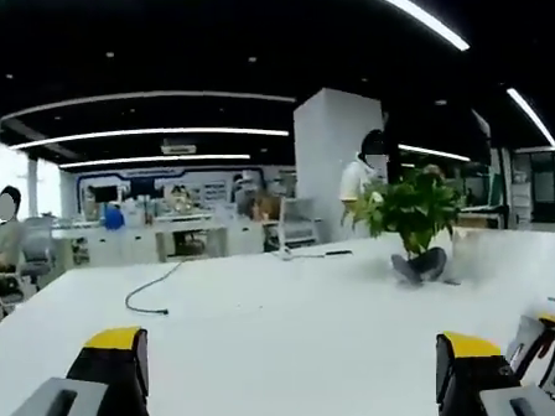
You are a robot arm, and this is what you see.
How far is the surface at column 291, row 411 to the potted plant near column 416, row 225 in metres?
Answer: 0.62m
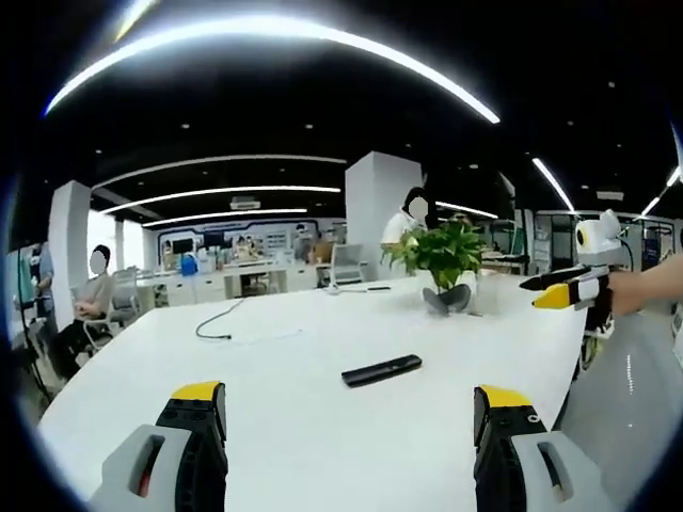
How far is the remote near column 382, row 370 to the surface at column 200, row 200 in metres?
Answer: 5.32m
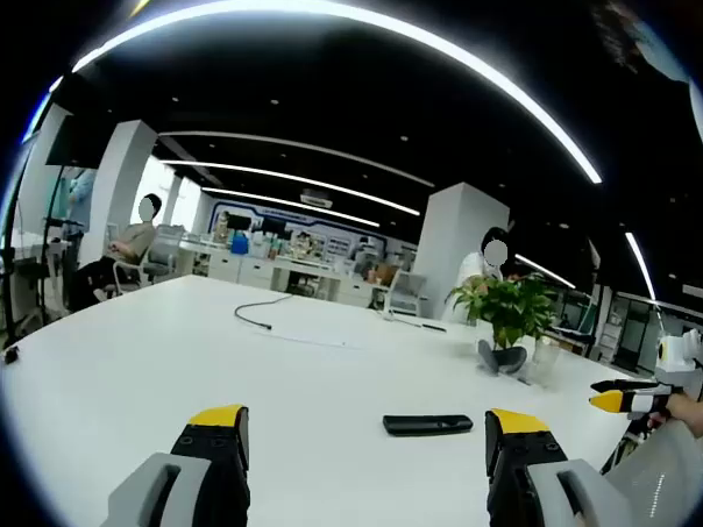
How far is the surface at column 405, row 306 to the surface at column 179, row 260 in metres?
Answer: 2.78m
